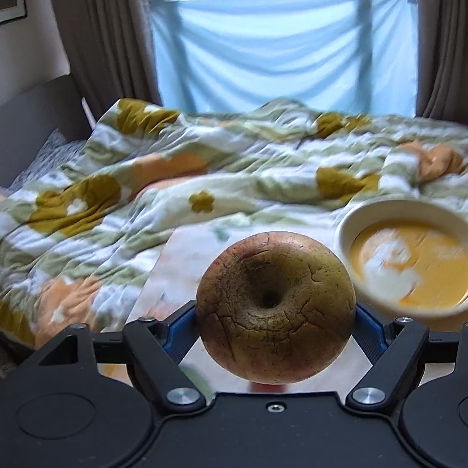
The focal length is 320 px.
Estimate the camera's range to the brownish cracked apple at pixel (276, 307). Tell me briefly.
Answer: About 11.6 cm.
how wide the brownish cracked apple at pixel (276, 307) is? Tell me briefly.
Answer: Somewhere near 6.3 cm.
